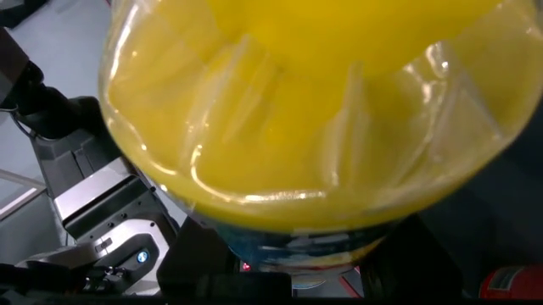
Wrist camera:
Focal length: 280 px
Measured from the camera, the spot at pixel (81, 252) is 17 inches away.
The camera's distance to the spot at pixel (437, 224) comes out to 10 inches.
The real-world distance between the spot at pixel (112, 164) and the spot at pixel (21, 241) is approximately 63 inches.
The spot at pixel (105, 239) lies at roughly 18 inches from the camera.
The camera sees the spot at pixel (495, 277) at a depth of 9 inches.
